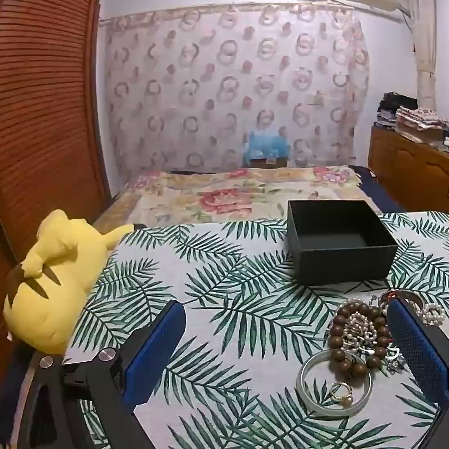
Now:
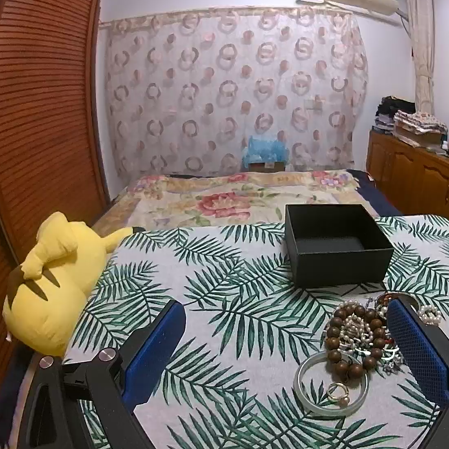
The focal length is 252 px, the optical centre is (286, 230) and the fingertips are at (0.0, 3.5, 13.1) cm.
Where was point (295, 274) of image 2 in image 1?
[298, 271]
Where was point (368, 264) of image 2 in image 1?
[372, 261]
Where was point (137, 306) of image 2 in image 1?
[137, 304]
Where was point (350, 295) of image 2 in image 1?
[354, 292]
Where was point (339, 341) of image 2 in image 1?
[342, 340]
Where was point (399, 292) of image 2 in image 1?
[403, 290]
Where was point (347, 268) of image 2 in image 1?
[350, 265]
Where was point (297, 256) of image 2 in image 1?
[300, 253]
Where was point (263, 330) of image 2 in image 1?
[265, 329]
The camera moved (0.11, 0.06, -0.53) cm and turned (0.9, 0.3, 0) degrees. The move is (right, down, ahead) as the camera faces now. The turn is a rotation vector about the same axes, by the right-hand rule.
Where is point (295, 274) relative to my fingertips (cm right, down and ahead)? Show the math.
In image 1: (298, 271)
Lens distortion: small
Corrected for the turn = (298, 271) rotated by (-0.9, -0.3, 0) degrees = (297, 275)
Parallax in x = 297 - 295 = 2 px, too small to triangulate
Depth by eye ≈ 30.7 cm
Right of the camera = (x - centre x) × depth / focal length = (295 - 286) × 30.7 / 252 = 1.1 cm
Down from the camera = (y - centre y) × depth / focal length = (274 - 230) × 30.7 / 252 = 5.4 cm
Offset = (right, down, depth) - fingertips = (1.1, 5.4, 30.7) - (0.0, 3.5, 13.1) = (1.1, 1.9, 17.6) cm
Between the fingers? no
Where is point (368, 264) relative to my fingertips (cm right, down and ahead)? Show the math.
In image 1: (372, 261)
Lens distortion: small
Corrected for the turn = (372, 261) rotated by (-0.9, -0.3, 0) degrees = (371, 265)
Parallax in x = 371 - 368 = 3 px, too small to triangulate
Depth by eye ≈ 30.8 cm
Right of the camera ≈ 10.5 cm
Down from the camera ≈ 4.4 cm
Offset = (right, down, depth) - fingertips = (10.5, 4.4, 30.8) - (0.0, 3.5, 13.1) = (10.5, 0.9, 17.7) cm
Between the fingers? no
